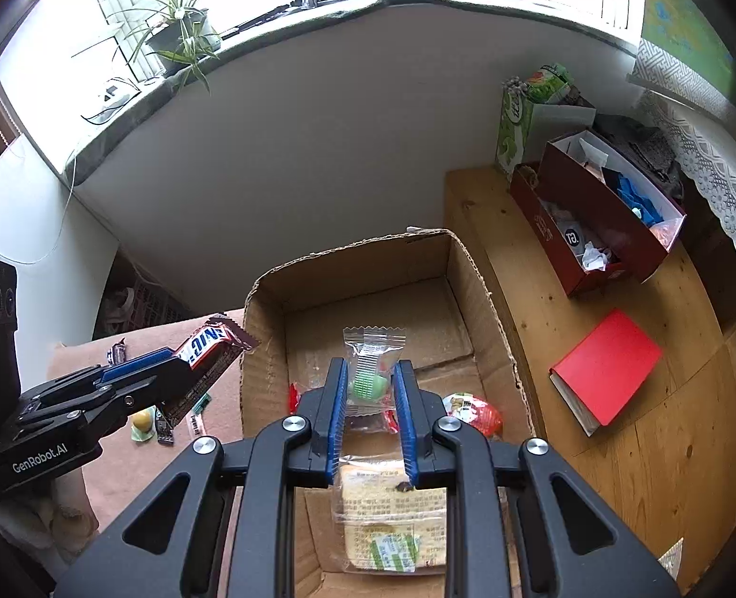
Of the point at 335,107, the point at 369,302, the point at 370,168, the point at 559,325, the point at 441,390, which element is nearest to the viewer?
the point at 441,390

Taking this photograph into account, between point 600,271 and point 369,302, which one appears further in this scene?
point 600,271

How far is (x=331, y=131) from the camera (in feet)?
1.776

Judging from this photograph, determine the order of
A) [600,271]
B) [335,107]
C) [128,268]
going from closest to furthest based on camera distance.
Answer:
[600,271] → [335,107] → [128,268]

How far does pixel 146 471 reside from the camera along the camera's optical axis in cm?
21.6

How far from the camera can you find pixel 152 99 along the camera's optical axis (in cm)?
35.4

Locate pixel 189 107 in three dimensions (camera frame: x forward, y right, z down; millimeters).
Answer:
(403, -353, -376)

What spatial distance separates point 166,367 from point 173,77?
573 mm

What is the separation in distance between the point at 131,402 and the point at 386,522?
0.528 ft

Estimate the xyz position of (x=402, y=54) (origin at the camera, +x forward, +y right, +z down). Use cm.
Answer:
(40.4, 6.6, -45.9)

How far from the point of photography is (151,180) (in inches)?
20.31

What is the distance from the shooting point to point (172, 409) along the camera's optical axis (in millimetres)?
124

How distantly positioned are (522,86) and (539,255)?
13.99 inches

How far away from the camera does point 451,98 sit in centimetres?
49.9

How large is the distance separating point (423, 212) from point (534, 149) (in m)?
0.371

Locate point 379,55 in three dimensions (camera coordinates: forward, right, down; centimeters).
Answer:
(40.3, 2.2, -45.0)

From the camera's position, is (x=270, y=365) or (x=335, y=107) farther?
(x=335, y=107)

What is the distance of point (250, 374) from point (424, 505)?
0.148 m

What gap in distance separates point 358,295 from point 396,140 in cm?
48.4

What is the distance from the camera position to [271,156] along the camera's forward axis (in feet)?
1.853

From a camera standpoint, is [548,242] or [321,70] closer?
[321,70]

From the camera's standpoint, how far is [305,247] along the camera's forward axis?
85.4cm

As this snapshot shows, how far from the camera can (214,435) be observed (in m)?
0.229
